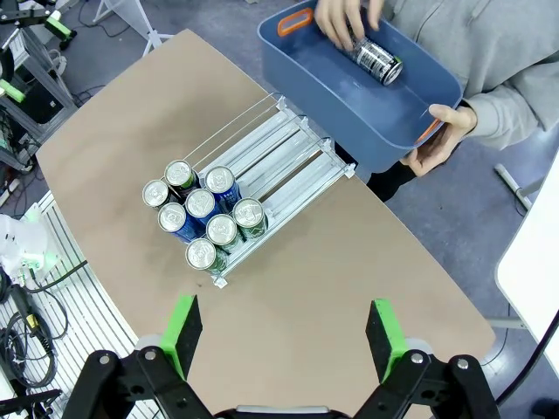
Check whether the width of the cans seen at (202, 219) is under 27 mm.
no
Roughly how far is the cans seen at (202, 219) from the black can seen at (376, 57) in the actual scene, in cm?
40.0 cm
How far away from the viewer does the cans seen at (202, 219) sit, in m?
0.521 m
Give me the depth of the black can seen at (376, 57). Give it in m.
0.455 m
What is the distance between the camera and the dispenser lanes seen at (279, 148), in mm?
690 mm
